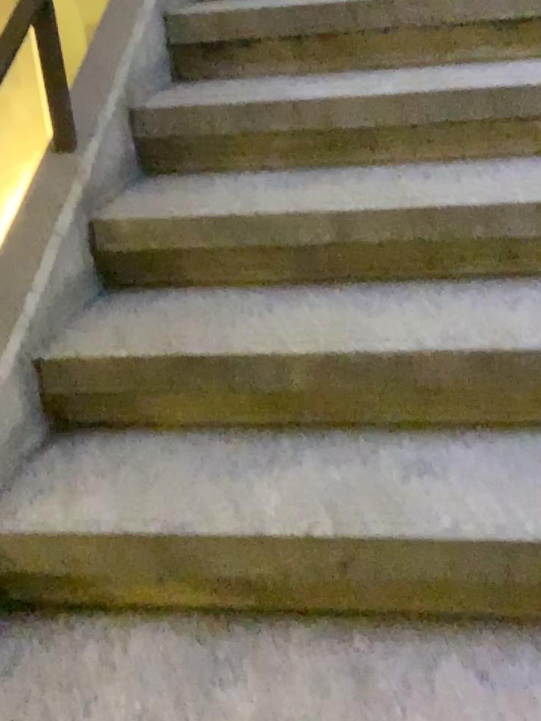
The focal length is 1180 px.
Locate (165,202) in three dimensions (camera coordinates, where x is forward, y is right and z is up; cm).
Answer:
(225, -20, 30)

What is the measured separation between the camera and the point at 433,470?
69.8 inches

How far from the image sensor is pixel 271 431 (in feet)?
6.42

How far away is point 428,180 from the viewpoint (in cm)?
216

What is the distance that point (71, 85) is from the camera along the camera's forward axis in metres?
2.45

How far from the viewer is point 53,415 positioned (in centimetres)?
207

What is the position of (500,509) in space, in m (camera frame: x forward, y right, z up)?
(1.67, 0.32, -0.21)

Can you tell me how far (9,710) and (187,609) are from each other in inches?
11.9

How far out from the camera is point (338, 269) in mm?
2191

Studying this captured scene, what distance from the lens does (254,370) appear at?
195 cm

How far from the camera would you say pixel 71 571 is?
1.81 m

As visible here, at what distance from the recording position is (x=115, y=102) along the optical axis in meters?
2.48

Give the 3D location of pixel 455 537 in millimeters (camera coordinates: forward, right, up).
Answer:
(1663, 260, -248)
